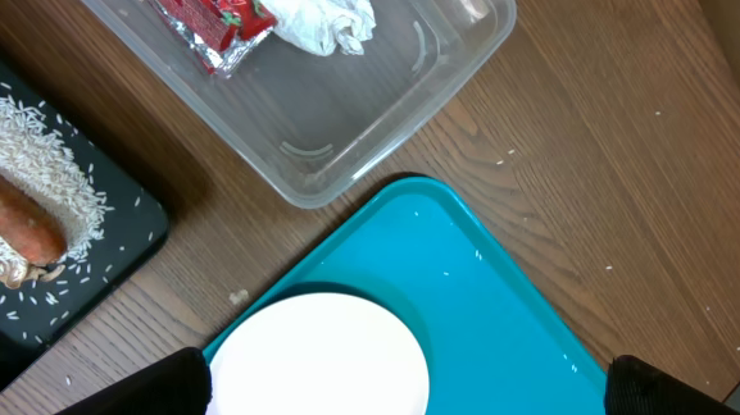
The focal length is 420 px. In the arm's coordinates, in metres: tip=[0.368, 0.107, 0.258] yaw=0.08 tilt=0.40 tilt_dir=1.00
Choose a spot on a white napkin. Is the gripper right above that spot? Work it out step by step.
White napkin: at (326, 18)
Where the gripper would land: (329, 222)
Gap right in the picture: about -0.004 m
Gap up in the picture: about 0.144 m
Picture right, in the arm's axes = (cos(yaw), sin(yaw)) = (cos(0.08), sin(0.08)) = (0.997, 0.080)
Picture up, in the arm's axes = (-sin(yaw), cos(yaw)) = (-0.080, 0.997)
Move = gap right * picture right + gap up * picture up = -0.004 * (0.997, 0.080) + 0.144 * (-0.080, 0.997) = (-0.016, 0.143) m
New position = tip + move = (0.368, 0.107) + (-0.016, 0.143) = (0.352, 0.250) m
Distance to move = sqrt((-0.016)^2 + 0.143^2) = 0.144 m
Lined up (within 0.02 m)? 0.144 >= 0.02, so no
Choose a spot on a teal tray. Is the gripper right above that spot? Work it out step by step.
Teal tray: at (414, 256)
Where the gripper would land: (329, 222)
Gap right in the picture: about 0.074 m
Gap up in the picture: about -0.032 m
Picture right, in the arm's axes = (cos(yaw), sin(yaw)) = (cos(0.08), sin(0.08)) = (0.997, 0.080)
Picture up, in the arm's axes = (-sin(yaw), cos(yaw)) = (-0.080, 0.997)
Move = gap right * picture right + gap up * picture up = 0.074 * (0.997, 0.080) + (-0.032) * (-0.080, 0.997) = (0.076, -0.026) m
New position = tip + move = (0.368, 0.107) + (0.076, -0.026) = (0.444, 0.081) m
Distance to move = sqrt(0.076^2 + (-0.026)^2) = 0.080 m
Lined up (within 0.02 m)? 0.080 >= 0.02, so no
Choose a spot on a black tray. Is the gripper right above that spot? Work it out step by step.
Black tray: at (135, 224)
Where the gripper would land: (329, 222)
Gap right in the picture: about -0.139 m
Gap up in the picture: about 0.002 m
Picture right, in the arm's axes = (cos(yaw), sin(yaw)) = (cos(0.08), sin(0.08)) = (0.997, 0.080)
Picture up, in the arm's axes = (-sin(yaw), cos(yaw)) = (-0.080, 0.997)
Move = gap right * picture right + gap up * picture up = -0.139 * (0.997, 0.080) + 0.002 * (-0.080, 0.997) = (-0.139, -0.009) m
New position = tip + move = (0.368, 0.107) + (-0.139, -0.009) = (0.229, 0.098) m
Distance to move = sqrt((-0.139)^2 + (-0.009)^2) = 0.139 m
Lined up (within 0.02 m)? 0.139 >= 0.02, so no
